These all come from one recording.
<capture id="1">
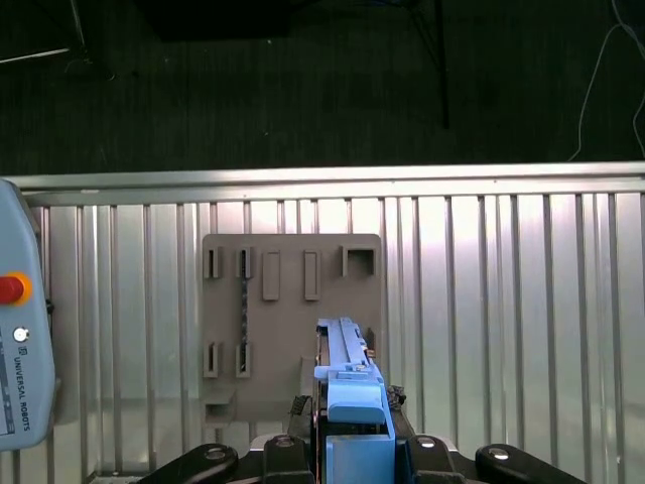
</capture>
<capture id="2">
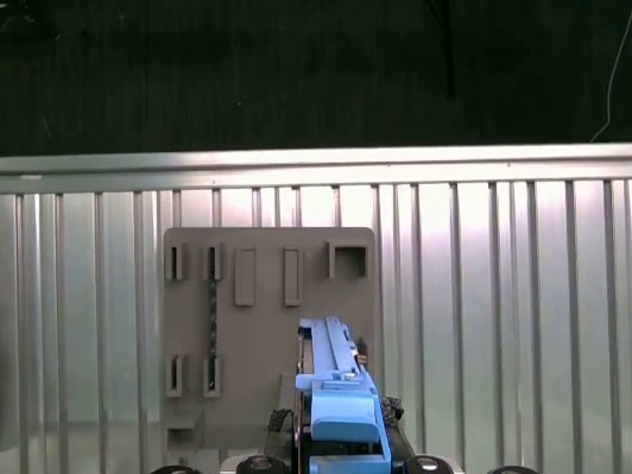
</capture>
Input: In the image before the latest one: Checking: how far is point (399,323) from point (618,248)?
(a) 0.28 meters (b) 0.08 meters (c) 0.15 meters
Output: (a) 0.28 meters
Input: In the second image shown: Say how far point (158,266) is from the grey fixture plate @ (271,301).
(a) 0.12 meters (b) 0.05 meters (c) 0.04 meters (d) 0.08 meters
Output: (a) 0.12 meters
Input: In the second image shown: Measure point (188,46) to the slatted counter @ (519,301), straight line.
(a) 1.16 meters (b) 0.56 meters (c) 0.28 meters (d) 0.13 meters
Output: (a) 1.16 meters
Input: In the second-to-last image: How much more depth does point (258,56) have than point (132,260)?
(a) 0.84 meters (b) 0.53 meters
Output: (a) 0.84 meters
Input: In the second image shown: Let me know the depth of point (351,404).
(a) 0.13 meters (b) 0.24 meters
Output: (a) 0.13 meters
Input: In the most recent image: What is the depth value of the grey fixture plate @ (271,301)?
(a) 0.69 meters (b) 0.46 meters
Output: (b) 0.46 meters
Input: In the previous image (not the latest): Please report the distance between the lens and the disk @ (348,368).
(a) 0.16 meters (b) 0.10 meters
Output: (a) 0.16 meters
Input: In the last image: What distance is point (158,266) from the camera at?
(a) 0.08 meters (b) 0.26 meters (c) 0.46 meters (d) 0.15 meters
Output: (c) 0.46 meters
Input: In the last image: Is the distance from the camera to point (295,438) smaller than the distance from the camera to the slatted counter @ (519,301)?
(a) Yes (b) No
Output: (a) Yes
